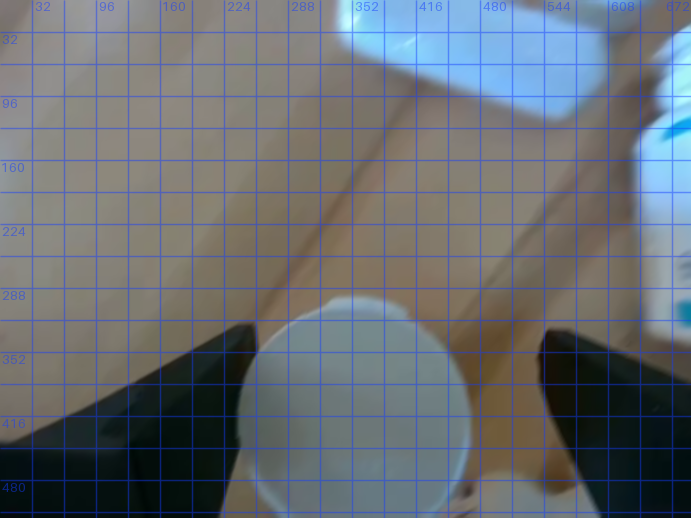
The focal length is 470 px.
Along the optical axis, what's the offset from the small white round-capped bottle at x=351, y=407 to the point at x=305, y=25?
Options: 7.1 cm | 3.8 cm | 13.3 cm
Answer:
7.1 cm
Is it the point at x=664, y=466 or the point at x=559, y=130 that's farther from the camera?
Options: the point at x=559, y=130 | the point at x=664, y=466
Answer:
the point at x=559, y=130
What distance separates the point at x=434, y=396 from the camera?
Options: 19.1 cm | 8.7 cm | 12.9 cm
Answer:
8.7 cm
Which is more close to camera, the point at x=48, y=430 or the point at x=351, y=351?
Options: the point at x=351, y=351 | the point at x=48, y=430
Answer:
the point at x=48, y=430
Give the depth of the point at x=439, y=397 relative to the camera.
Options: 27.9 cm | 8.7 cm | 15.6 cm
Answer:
8.7 cm
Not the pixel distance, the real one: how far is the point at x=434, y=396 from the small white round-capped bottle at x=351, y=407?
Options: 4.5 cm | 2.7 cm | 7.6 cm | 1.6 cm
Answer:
1.6 cm
